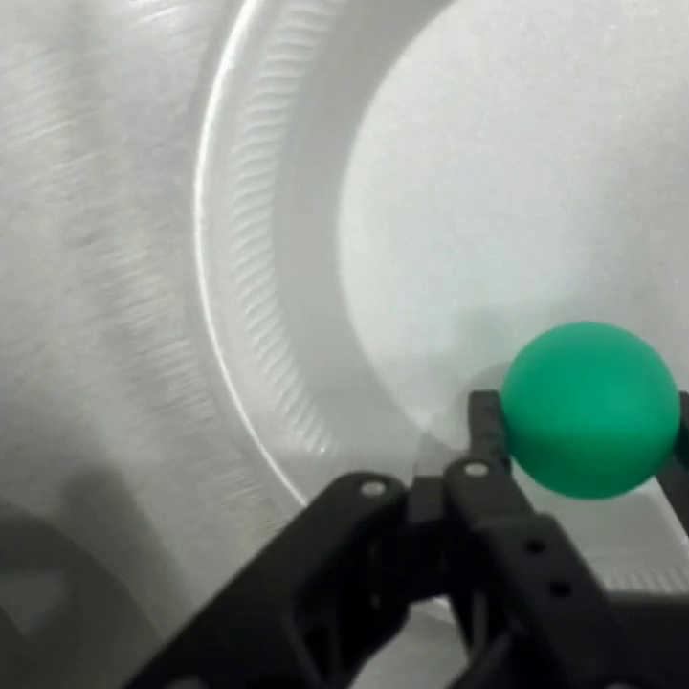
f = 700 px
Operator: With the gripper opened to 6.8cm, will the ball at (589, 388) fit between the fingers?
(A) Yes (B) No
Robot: A
